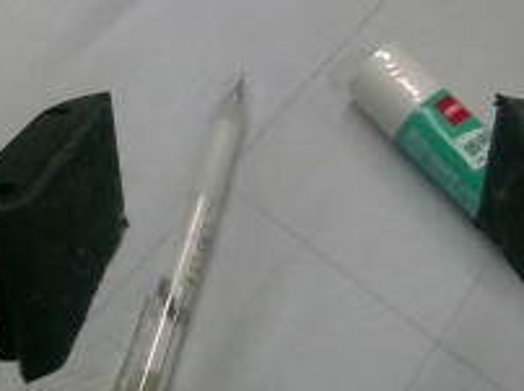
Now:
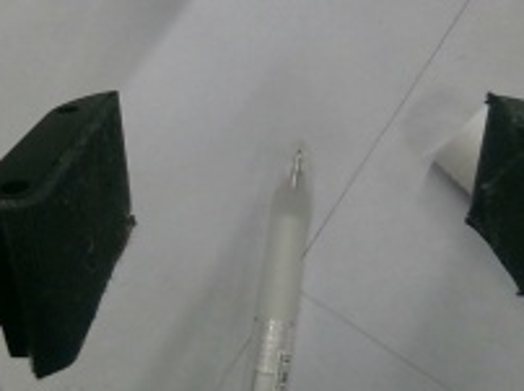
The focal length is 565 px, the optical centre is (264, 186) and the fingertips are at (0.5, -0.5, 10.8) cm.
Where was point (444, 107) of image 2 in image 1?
[364, 63]
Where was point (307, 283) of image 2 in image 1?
[237, 181]
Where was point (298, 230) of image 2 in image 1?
[233, 134]
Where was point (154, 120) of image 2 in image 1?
[128, 54]
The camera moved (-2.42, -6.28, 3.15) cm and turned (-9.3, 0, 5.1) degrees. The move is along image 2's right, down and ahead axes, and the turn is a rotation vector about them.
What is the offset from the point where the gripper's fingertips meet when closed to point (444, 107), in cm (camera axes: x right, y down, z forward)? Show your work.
Match in image 1: (364, 63)
Lens distortion: small
Without the rotation = (364, 63) rotated by (9.3, 0, -5.1) degrees = (353, -46)
Shift in y = -46 - 107 = -153 px
Pixels from centre = -46 - 186 = -232 px
Depth = (focal length × move down - pixels from centre × move ahead) / shift = (565 × (-6.28) - (-232) × 3.15) / (-153) = (-3548.2 - (-730.8)) / (-153) = -2817.4 / (-153) = 18.4 cm
Right of the camera = (x - centre x) × depth / focal length = (444 - 264) × 18.4 / 565 = 5.9 cm
Down from the camera = (y - centre y) × depth / focal length = (107 - 186) × 18.4 / 565 = -2.6 cm
Offset = (right, down, depth) - fingertips = (5.9, -2.6, 18.4) - (0.5, -0.5, 10.8) = (5.4, -2.1, 7.6) cm
If I closed now, would that point be between the fingertips? no
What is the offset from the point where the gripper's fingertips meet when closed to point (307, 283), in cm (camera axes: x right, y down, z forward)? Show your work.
Match in image 1: (237, 181)
Lens distortion: small
Without the rotation = (237, 181) rotated by (9.3, 0, -5.1) degrees = (232, 91)
Shift in y = 91 - 283 = -192 px
Pixels from centre = 91 - 186 = -95 px
Depth = (focal length × move down - pixels from centre × move ahead) / shift = (565 × (-6.28) - (-95) × 3.15) / (-192) = (-3548.2 - (-299.25)) / (-192) = -3248.95 / (-192) = 16.9 cm
Right of the camera = (x - centre x) × depth / focal length = (307 - 264) × 16.9 / 565 = 1.3 cm
Down from the camera = (y - centre y) × depth / focal length = (283 - 186) × 16.9 / 565 = 2.9 cm
Offset = (right, down, depth) - fingertips = (1.3, 2.9, 16.9) - (0.5, -0.5, 10.8) = (0.8, 3.4, 6.1) cm
If I closed now, would that point be between the fingertips? no
